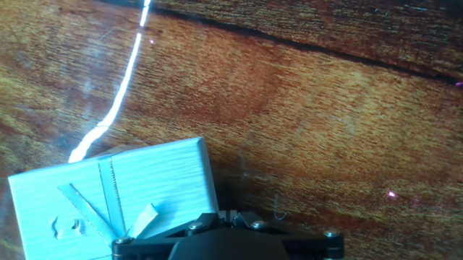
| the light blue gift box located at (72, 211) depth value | 24.9 centimeters |
